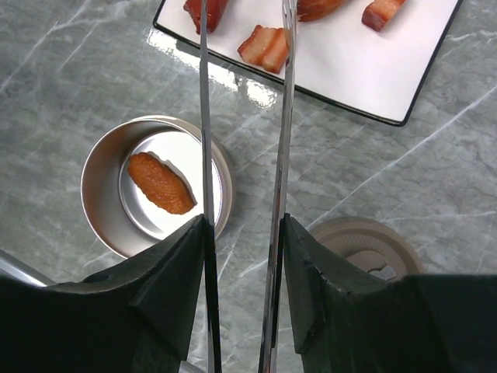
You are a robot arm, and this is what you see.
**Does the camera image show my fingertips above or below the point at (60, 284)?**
above

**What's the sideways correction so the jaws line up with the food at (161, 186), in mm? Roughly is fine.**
74 to the left

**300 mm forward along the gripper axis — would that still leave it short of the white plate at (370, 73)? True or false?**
false

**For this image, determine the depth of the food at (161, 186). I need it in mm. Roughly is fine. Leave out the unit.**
256

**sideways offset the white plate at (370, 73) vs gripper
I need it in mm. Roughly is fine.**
95 to the right

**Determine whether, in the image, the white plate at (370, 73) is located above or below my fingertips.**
above

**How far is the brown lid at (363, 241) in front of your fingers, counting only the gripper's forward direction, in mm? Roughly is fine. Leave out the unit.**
46

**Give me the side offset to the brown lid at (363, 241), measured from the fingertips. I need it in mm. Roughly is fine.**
95 to the right

